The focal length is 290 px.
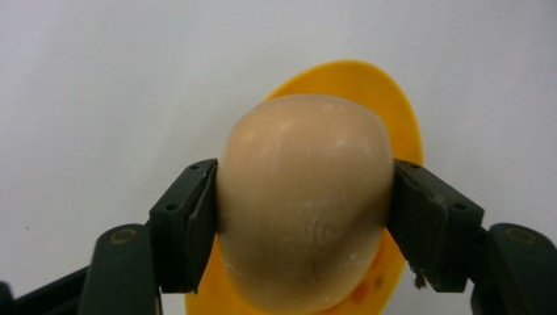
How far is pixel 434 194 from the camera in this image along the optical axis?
0.075 metres

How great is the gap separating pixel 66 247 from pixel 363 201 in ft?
0.545

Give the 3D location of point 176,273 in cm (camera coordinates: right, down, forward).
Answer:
(-2.5, 2.9, 7.0)

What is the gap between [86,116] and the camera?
16.5cm

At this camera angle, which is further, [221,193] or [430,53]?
[430,53]

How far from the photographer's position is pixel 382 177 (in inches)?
3.23

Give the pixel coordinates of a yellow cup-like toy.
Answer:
(386,108)

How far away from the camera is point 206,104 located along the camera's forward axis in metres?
0.169

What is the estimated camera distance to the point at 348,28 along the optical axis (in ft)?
0.577

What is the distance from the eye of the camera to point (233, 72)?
6.74 inches

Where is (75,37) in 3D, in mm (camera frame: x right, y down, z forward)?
(-122, -72, 169)

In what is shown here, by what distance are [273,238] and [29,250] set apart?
0.159 metres

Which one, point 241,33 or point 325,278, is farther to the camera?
point 241,33

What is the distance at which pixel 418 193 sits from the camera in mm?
79

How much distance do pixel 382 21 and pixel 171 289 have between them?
0.183m

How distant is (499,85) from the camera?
17.5cm

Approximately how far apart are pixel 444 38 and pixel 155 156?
0.624 ft
